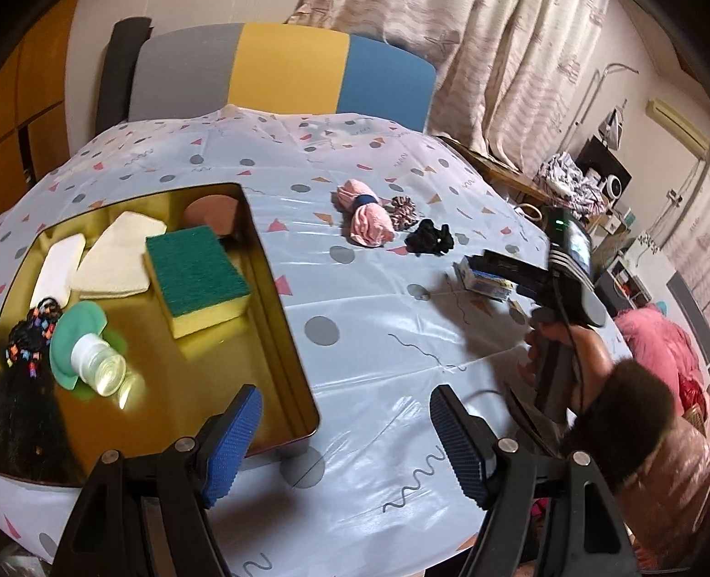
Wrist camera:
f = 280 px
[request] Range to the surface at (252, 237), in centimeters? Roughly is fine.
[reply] 24 cm
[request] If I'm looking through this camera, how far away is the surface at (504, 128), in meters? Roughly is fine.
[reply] 1.07 m
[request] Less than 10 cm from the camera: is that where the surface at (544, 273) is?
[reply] no
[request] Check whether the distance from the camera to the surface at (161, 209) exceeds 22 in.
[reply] no
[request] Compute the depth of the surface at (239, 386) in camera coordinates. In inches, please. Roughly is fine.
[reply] 7 in
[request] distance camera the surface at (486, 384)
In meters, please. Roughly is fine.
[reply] 0.25 m
